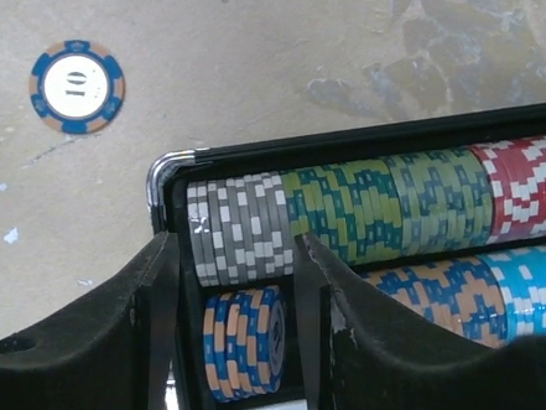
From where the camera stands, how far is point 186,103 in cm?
23.0

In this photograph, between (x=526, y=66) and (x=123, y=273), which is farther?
(x=526, y=66)

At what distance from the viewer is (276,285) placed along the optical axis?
20.9 centimetres

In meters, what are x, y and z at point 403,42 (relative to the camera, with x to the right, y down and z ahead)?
(0.058, -0.073, 0.241)

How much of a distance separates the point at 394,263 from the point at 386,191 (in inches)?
1.38

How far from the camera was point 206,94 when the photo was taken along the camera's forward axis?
0.23 metres

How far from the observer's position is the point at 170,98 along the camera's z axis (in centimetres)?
22.9

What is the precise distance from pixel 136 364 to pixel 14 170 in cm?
16.7

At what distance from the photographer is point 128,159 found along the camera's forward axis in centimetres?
22.7

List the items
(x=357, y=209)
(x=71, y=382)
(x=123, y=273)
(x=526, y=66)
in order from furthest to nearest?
(x=526, y=66) → (x=357, y=209) → (x=123, y=273) → (x=71, y=382)

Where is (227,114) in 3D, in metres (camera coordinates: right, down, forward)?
(-0.020, -0.039, 0.232)

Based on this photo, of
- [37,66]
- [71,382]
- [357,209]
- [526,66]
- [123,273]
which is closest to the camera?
[71,382]

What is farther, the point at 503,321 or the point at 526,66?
the point at 526,66

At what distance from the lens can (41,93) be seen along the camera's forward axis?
0.722 ft

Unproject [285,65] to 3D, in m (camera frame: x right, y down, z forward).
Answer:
(0.005, -0.061, 0.235)

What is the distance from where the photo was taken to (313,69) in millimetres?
237

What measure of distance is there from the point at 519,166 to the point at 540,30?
8.8 cm

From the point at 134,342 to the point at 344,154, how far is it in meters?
0.14

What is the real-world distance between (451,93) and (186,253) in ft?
0.46

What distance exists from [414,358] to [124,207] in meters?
0.18

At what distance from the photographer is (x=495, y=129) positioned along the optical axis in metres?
0.22

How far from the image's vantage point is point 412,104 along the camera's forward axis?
243 mm

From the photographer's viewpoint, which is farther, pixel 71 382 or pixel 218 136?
pixel 218 136
